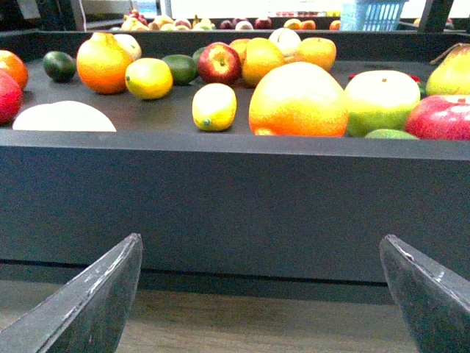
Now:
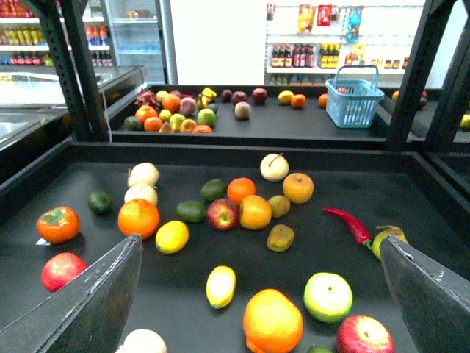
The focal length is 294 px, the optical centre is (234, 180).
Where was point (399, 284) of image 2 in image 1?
on the gripper
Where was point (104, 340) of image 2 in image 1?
on the gripper
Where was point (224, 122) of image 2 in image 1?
hidden
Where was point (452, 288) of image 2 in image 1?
on the gripper
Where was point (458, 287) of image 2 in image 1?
on the gripper
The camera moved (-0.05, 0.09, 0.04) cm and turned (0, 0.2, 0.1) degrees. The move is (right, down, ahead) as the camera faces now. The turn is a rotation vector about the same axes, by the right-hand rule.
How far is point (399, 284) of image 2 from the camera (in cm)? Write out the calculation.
Same point in image 1: it moves with the camera, so can't triangulate
Depth by eye ≈ 9.0 cm
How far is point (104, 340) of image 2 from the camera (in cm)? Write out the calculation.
Same point in image 1: it moves with the camera, so can't triangulate
Depth by eye ≈ 7.7 cm
